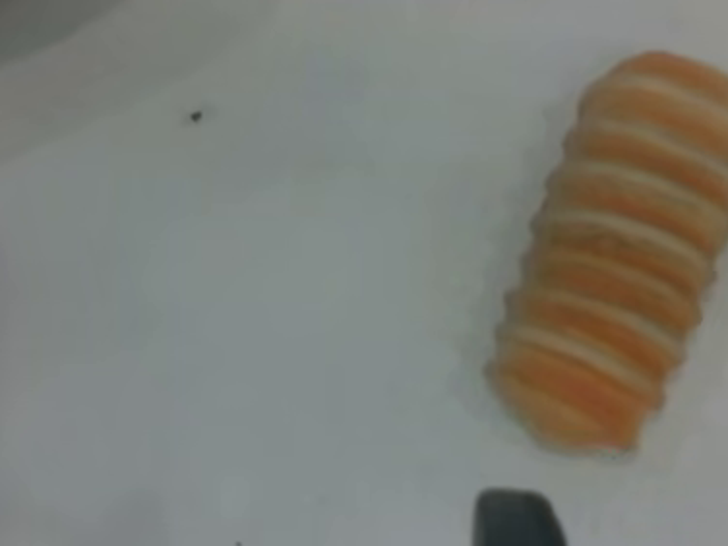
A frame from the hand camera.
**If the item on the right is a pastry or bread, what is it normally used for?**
Eating

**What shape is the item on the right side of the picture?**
It is long and roughly cylindrical, with ridges running across it.

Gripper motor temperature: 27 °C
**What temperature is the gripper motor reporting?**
The gripper motor is reporting 27 °C.

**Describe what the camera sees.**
An orange-brown object with pale ridges across it lies on a plain whitish surface, at the right side of the view. A dark tip pokes in at the bottom edge, probably part of the gripper. There is also a tiny dark speck at the upper left.

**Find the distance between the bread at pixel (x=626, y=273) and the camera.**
39.3 cm.

